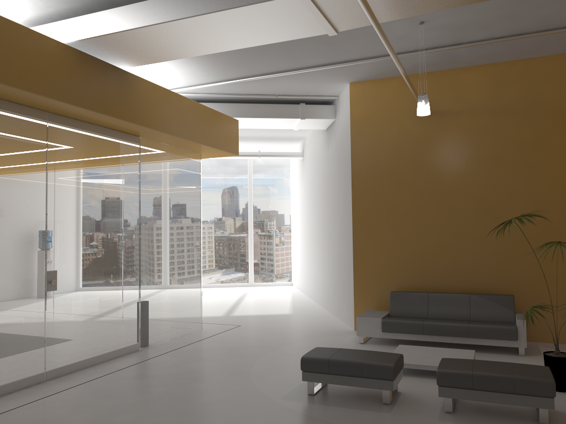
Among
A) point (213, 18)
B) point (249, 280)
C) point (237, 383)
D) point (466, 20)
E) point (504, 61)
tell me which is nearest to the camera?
point (213, 18)

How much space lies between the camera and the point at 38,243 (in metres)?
5.89

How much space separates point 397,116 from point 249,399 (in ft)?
18.3

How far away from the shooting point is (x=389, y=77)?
343 inches

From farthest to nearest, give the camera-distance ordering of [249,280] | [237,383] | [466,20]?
[249,280], [466,20], [237,383]

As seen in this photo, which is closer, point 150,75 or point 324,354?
point 324,354

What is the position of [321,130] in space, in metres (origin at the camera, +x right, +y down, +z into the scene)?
(0.92, -1.92, 11.56)

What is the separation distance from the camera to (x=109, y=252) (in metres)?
6.95

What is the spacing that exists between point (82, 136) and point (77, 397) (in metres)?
3.31

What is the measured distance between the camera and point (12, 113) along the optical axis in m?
5.61

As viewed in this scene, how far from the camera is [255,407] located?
4.90 metres

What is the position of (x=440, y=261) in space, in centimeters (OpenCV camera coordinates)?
(265, 84, 824)

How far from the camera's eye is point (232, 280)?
1657cm

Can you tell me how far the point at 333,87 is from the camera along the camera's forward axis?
925cm

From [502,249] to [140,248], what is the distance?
5.72m

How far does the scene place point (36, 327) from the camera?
581cm

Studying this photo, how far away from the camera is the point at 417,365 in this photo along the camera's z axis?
5.88 metres

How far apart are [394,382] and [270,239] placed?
11960mm

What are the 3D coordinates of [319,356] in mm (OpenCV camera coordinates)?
(395, 1553, 5266)

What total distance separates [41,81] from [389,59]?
16.7 ft

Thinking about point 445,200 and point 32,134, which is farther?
point 445,200

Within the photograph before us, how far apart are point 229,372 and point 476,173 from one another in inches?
200

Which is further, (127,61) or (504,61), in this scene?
(504,61)
